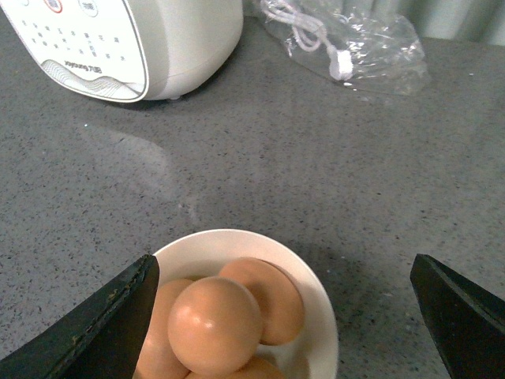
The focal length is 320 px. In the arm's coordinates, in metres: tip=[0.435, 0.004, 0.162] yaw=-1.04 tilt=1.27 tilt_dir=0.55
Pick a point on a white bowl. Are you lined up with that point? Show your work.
White bowl: at (237, 241)
Going straight down, the gripper lands at: (274, 357)
Gap right in the picture ≈ -0.021 m
Gap up in the picture ≈ 0.057 m
Picture right, in the arm's axes = (cos(yaw), sin(yaw)) = (cos(-1.04), sin(-1.04)) = (0.506, -0.862)
Picture up, in the arm's axes = (-sin(yaw), cos(yaw)) = (0.862, 0.506)
Move = gap right * picture right + gap up * picture up = -0.021 * (0.506, -0.862) + 0.057 * (0.862, 0.506) = (0.039, 0.047) m
New position = tip + move = (0.435, 0.004) + (0.039, 0.047) = (0.474, 0.051) m
Length of the move = sqrt(0.039^2 + 0.047^2) = 0.061 m
Lined up (within 0.02 m)? 0.061 >= 0.02, so no
